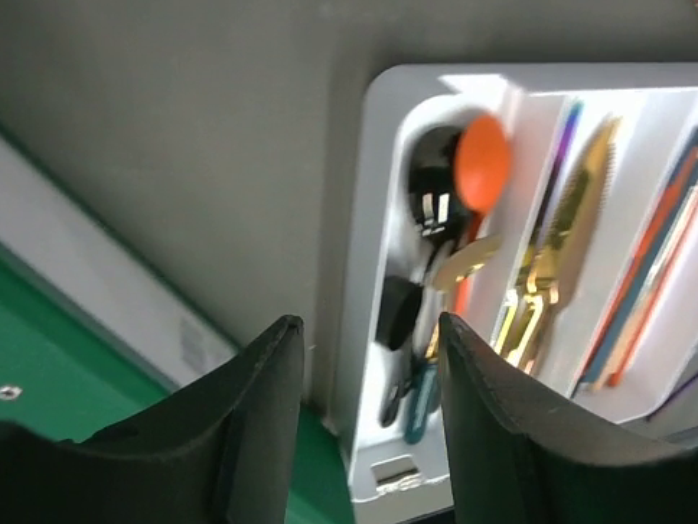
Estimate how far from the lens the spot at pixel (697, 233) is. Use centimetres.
About 37.6 cm
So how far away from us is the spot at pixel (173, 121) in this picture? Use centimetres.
About 21.8 cm
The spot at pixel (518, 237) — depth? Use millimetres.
About 277 mm
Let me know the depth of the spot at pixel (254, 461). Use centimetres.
About 9.3 cm
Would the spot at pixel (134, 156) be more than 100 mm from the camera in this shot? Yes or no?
Yes
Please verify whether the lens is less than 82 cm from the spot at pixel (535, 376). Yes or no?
Yes
